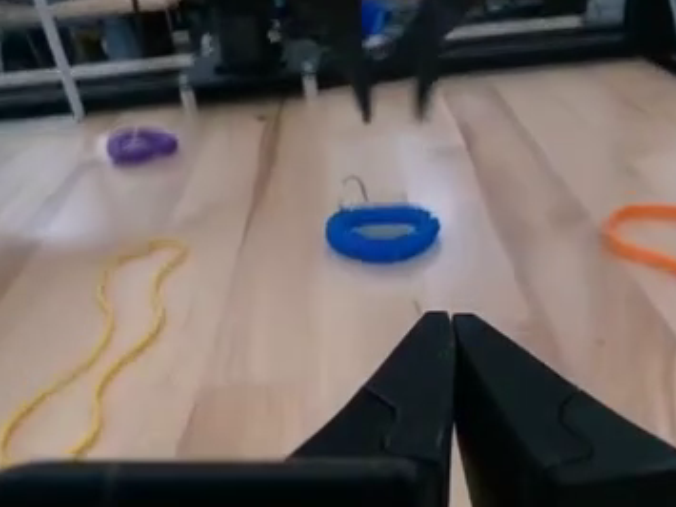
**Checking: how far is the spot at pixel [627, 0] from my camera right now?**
roughly 20.5 in

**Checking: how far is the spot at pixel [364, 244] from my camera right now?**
roughly 11.9 in

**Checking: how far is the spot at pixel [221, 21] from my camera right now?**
roughly 21.1 in

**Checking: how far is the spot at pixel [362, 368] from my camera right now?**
roughly 9.4 in

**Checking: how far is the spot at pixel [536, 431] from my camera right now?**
roughly 2.5 in

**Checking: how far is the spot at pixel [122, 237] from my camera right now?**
roughly 14.1 in

